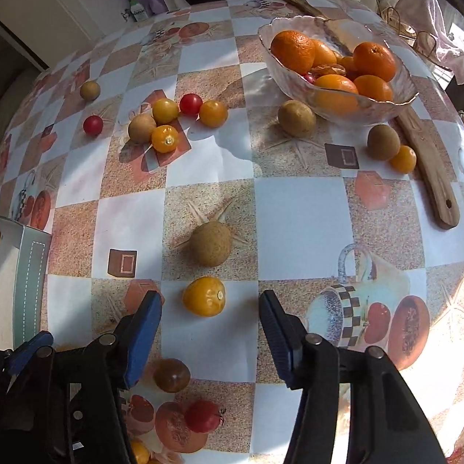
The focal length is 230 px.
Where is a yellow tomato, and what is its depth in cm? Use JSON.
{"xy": [203, 296], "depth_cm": 11.8}
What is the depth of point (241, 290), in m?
0.133
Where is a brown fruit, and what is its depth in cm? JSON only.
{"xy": [211, 242], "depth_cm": 12.1}
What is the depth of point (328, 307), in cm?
11.8
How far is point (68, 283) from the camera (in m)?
0.167
